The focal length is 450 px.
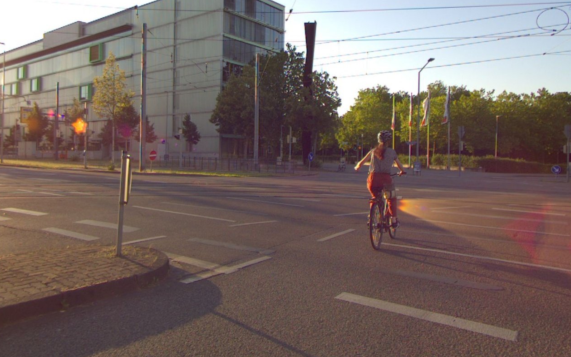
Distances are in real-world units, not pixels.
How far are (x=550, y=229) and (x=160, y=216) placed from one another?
21.9 ft

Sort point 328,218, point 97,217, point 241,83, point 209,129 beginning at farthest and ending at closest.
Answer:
point 209,129 > point 241,83 > point 328,218 > point 97,217

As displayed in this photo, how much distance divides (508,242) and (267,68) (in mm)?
55239

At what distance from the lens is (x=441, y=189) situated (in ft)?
46.3

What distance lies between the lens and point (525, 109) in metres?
82.2

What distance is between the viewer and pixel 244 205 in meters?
9.98

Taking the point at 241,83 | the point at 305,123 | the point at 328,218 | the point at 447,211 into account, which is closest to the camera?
the point at 328,218

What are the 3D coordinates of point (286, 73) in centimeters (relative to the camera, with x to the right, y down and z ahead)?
(-4, -1390, 6119)

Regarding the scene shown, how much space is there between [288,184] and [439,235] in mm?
7747

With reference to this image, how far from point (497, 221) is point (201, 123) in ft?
200

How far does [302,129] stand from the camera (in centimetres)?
5886

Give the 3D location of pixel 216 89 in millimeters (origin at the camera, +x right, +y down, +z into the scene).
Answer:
(-8308, -10237, 52473)

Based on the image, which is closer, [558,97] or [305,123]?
[305,123]

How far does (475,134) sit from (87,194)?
243 feet

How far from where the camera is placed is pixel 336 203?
10833mm

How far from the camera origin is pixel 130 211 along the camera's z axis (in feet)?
28.0

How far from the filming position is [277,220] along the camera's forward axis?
27.5 ft

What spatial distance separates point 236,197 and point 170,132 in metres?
62.6

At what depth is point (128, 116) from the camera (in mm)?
42240

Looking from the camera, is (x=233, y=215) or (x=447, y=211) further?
(x=447, y=211)

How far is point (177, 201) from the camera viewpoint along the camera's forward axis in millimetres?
10108

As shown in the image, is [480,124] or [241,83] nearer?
[241,83]

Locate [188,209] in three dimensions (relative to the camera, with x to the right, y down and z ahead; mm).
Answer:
(-2042, 613, 9189)
